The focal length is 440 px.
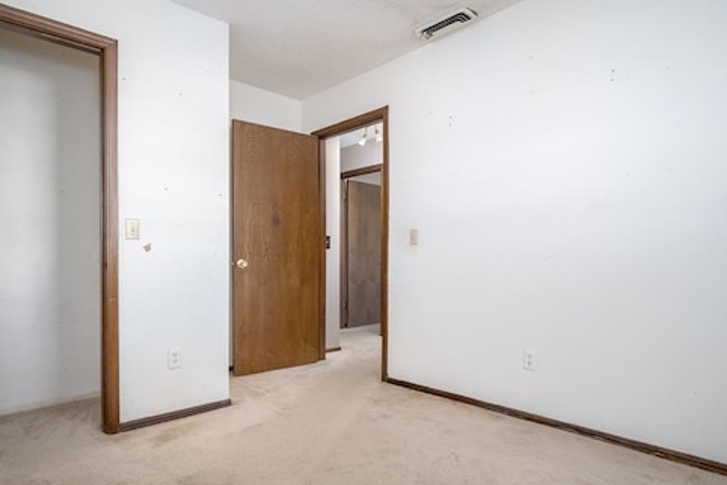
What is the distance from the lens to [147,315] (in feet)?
7.93

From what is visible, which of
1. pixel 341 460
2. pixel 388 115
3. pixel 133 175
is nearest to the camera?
pixel 341 460

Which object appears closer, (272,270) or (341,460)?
(341,460)

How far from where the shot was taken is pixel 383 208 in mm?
3441

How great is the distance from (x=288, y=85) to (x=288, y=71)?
0.95ft

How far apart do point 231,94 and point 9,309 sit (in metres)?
2.31

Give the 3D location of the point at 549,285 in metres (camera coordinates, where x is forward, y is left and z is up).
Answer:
(2.55, -1.05, -0.25)

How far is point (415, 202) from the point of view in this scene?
324cm

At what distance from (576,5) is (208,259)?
8.26 feet

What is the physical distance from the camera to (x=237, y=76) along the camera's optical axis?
3717 millimetres

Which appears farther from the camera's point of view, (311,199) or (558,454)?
(311,199)

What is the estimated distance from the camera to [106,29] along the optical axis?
92.8 inches

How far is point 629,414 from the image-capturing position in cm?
224

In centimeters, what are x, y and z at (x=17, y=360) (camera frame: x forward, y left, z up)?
(258, 215, -73)

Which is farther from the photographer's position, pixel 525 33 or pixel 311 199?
pixel 311 199

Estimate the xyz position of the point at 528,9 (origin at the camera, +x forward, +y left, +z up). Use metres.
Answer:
(2.72, -0.95, 1.34)

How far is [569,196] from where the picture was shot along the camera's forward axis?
2.51 meters

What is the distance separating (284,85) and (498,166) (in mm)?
2073

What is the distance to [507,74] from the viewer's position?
2794mm

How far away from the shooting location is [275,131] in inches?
146

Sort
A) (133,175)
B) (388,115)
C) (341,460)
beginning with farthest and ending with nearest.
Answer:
(388,115) > (133,175) > (341,460)

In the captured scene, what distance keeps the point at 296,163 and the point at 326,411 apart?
7.03 feet

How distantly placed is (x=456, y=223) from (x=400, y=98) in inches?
42.2
